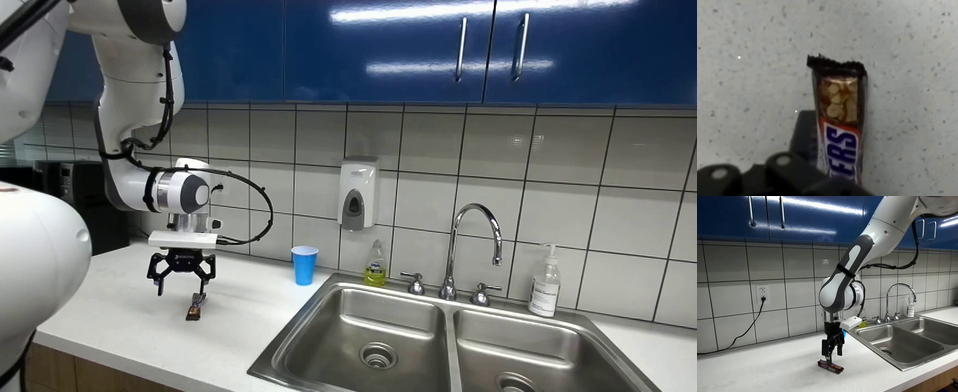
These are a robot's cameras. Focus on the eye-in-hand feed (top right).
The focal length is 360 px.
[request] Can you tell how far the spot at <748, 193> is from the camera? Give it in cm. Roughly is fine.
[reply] Looks like 11 cm.
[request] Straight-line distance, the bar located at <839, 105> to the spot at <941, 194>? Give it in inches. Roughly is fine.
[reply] It comes to 4 in.
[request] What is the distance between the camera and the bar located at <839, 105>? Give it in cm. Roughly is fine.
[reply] It's about 20 cm away.
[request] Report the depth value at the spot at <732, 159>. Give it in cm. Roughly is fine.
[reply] The spot at <732, 159> sits about 23 cm away.
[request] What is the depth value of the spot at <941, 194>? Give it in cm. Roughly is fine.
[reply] It's roughly 25 cm from the lens.
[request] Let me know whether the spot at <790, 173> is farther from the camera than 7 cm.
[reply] yes
